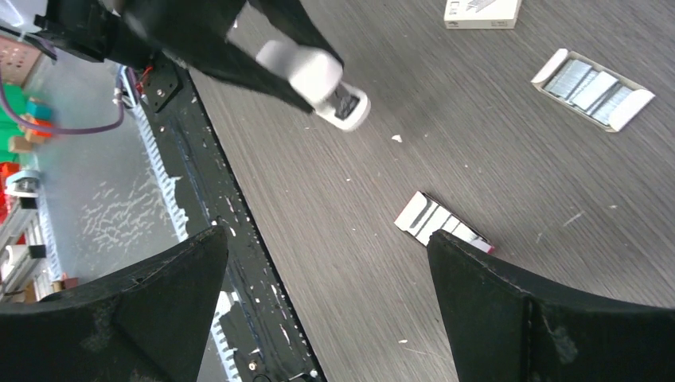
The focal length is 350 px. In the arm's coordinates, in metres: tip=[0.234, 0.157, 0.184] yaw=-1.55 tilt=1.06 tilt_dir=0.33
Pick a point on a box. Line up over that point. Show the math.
Box: at (502, 19)
Spot straight below the gripper: (424, 234)
Gap right in the picture ≈ 0.071 m
Gap up in the picture ≈ 0.166 m
Picture right, in the arm's axes = (cos(yaw), sin(yaw)) = (cos(-1.55), sin(-1.55)) = (0.021, -1.000)
Picture up, in the arm's axes = (-sin(yaw), cos(yaw)) = (1.000, 0.021)
Move = gap right × picture right + gap up × picture up = 0.071 × (0.021, -1.000) + 0.166 × (1.000, 0.021) = (0.167, -0.068) m
Target = tip + move = (0.234, 0.157) + (0.167, -0.068) = (0.401, 0.089) m
Length of the move = √(0.167² + (-0.068)²) = 0.180 m
Lined up to begin with (within 0.02 m)? 0.180 ≥ 0.02, so no
